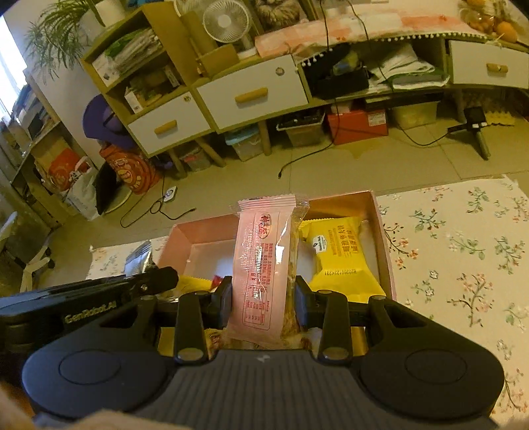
<question>Were the yellow packet at [342, 271] and the pink snack packet at [261, 257] swapped, would the camera then see the yellow packet at [342, 271] to the left or right of the pink snack packet at [261, 257]?</question>
<answer>left</answer>
<question>Sweeping a sheet leftward across the whole view, which ends up covered last: the pink snack packet at [261, 257] or the yellow packet at [342, 271]?</question>
<answer>the pink snack packet</answer>
